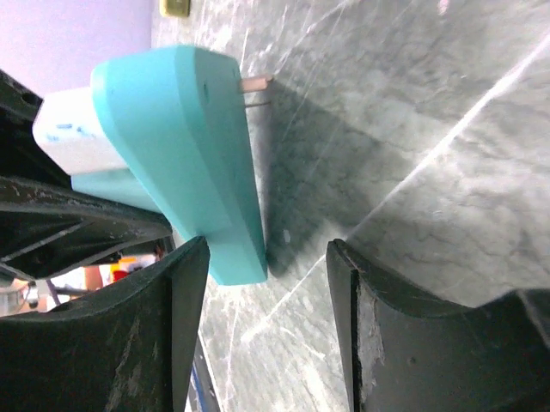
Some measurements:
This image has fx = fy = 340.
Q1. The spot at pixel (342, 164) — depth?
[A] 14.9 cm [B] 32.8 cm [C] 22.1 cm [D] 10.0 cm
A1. A

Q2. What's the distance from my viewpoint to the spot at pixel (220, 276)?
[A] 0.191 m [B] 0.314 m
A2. A

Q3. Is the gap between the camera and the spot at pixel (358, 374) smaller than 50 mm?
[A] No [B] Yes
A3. A

